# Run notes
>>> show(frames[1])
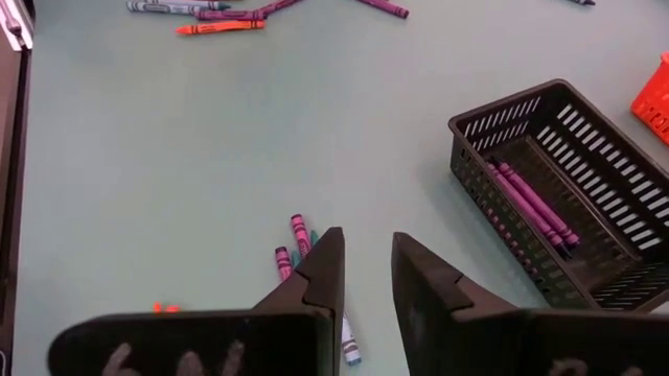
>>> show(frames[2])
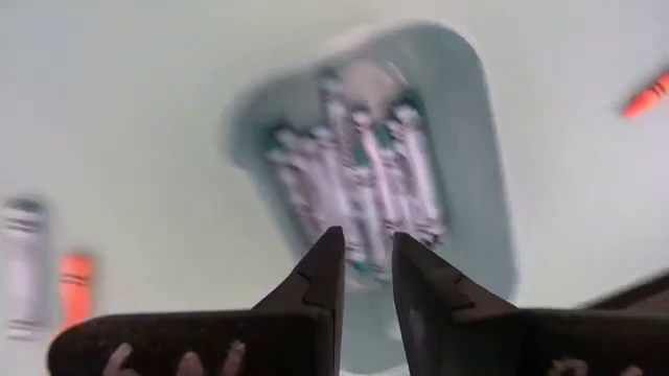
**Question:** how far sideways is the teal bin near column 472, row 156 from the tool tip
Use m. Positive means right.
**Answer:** +0.060

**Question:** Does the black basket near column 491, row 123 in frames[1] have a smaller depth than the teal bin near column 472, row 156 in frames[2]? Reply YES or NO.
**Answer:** NO.

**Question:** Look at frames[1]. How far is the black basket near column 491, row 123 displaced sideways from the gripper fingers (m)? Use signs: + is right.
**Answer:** +0.105

